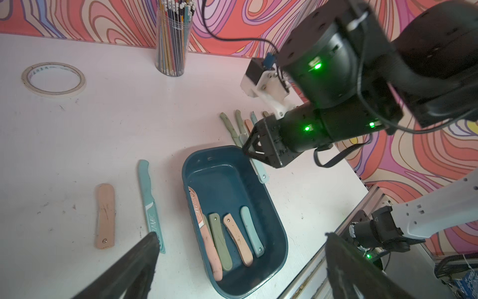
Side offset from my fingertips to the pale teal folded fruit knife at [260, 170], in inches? Right: 1.8 inches.
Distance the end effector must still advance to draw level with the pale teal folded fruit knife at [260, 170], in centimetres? 24.0 centimetres.
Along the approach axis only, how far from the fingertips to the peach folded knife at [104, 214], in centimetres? 13.5 centimetres.
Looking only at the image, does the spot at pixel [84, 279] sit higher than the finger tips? No.
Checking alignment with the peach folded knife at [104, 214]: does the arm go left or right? Left.
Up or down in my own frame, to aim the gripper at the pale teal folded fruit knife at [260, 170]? Down.
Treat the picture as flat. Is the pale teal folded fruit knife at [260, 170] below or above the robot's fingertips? Above.
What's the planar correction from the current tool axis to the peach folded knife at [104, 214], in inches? Left: 8.7 inches, then down: 5.0 inches.
